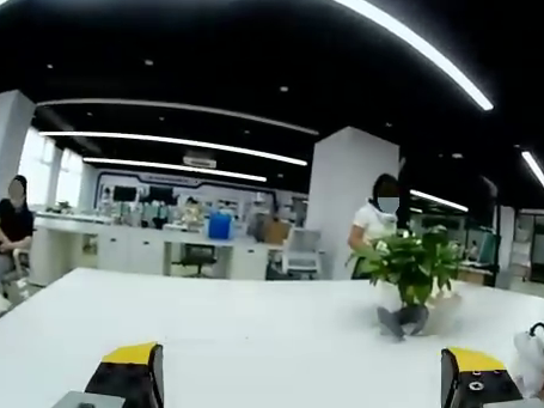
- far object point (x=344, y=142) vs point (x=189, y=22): point (x=344, y=142)
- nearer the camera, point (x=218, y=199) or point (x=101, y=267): point (x=101, y=267)
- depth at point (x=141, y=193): 4.3 metres
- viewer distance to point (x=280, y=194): 4.5 metres
